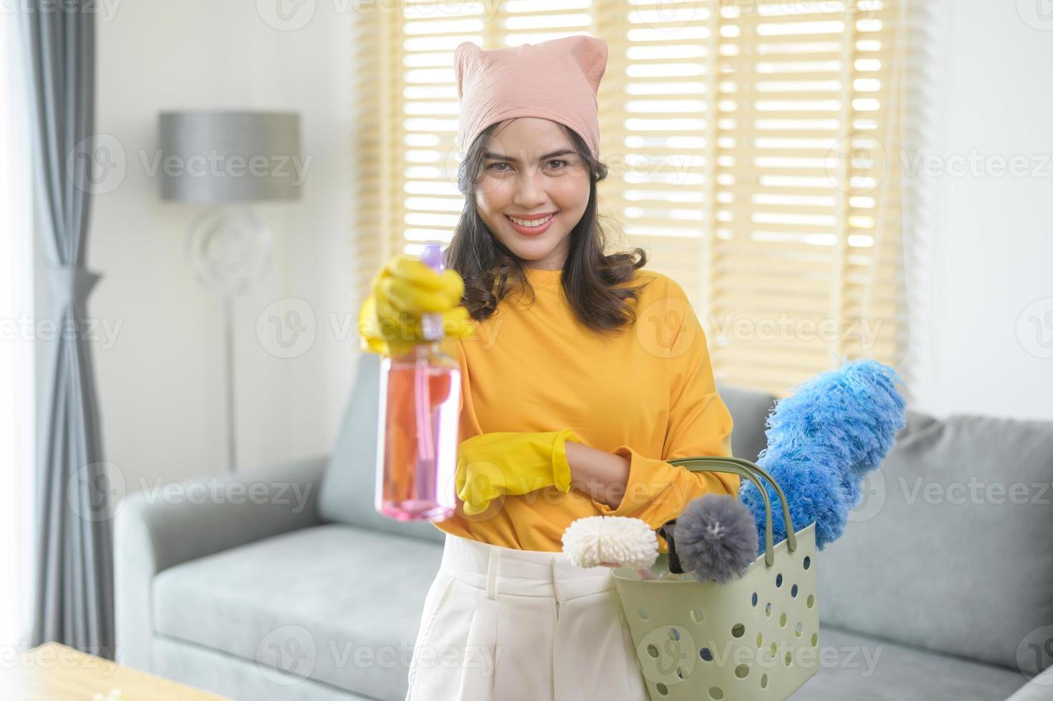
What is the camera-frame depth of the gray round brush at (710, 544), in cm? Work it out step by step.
Opposite edges: (715, 494), (715, 583)
Physical span across the line of sight ≈ 9.0 cm
Apparent span = 583 − 494 = 89 px
Focal length ≈ 1040 px
Distance from the camera = focal length × physical span / apparent span = 1040 × 9.0 / 89 = 105.2 cm
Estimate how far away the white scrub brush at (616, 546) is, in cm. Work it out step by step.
Opposite edges: (561, 539), (659, 554)
Physical span across the line of sight ≈ 10.2 cm
Apparent span = √((659 − 561)² + (554 − 539)²) = 99 px
Distance from the camera = focal length × physical span / apparent span = 1040 × 10.2 / 99 = 107.2 cm
